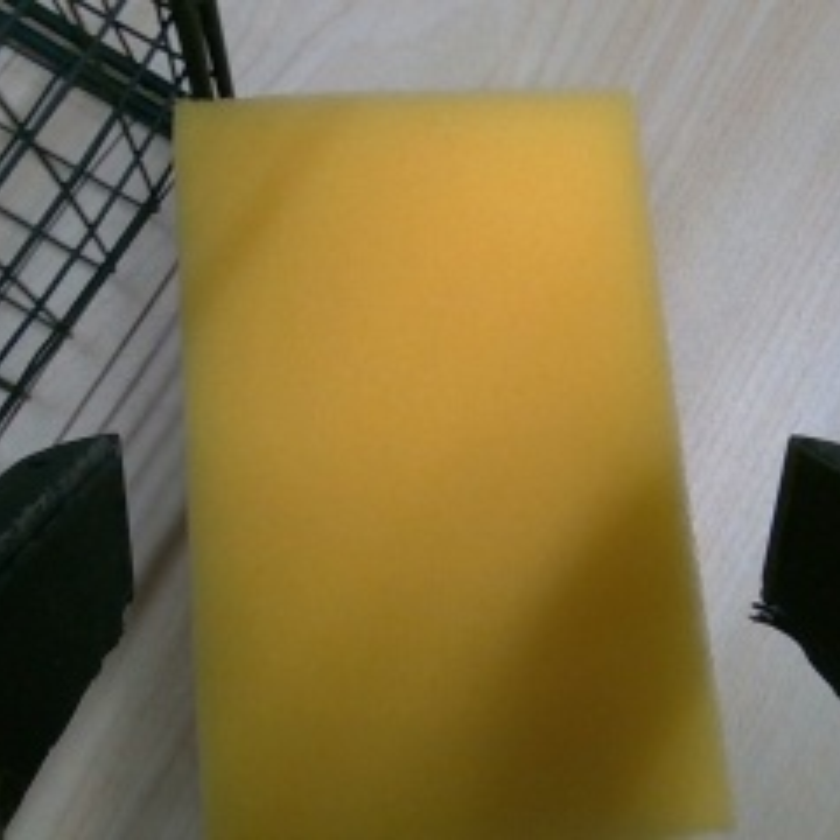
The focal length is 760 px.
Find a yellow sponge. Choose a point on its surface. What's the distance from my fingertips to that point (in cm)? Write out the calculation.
Where the fingertips would meet: pixel (446, 470), depth: about 11.4 cm
Yellow sponge: pixel (456, 691), depth: about 9.7 cm
Ahead = object depth - fingertip depth = 9.7 - 11.4 = -1.7 cm
Right of the fingertips: about 0.0 cm
Down from the fingertips: about 2.7 cm
Distance = sqrt(ahead^2 + right^2 + down^2) = sqrt((-1.7)^2 + 0.0^2 + 2.7^2) = 3.2 cm
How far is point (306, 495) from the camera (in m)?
0.099
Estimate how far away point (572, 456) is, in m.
0.103
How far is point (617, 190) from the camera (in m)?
0.111
